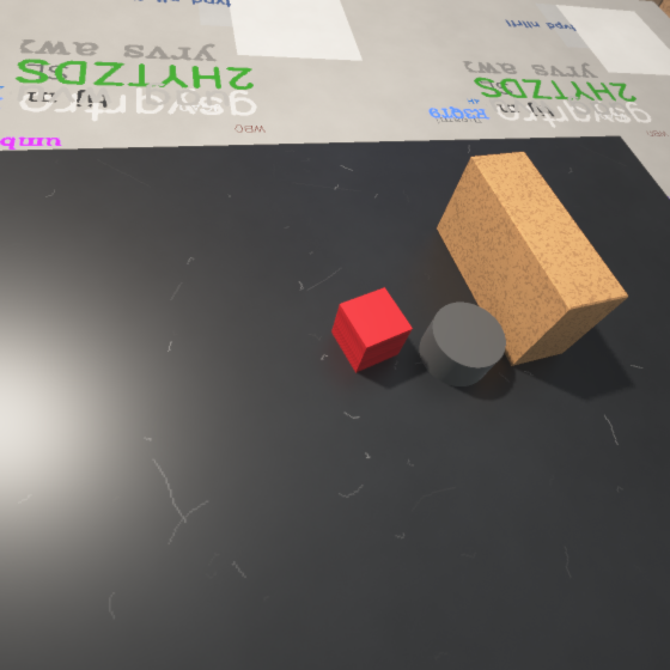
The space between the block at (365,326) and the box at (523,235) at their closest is 6.3 cm.
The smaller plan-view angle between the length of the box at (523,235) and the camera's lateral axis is 72 deg.
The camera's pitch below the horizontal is 58 deg.
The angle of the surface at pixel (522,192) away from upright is 90 deg.
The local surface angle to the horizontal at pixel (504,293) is 90 deg.
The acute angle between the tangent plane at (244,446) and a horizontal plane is 0 deg.
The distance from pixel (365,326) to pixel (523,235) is 9.5 cm.
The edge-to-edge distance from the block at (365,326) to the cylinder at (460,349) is 1.3 cm.
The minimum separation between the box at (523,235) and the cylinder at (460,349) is 1.0 cm.
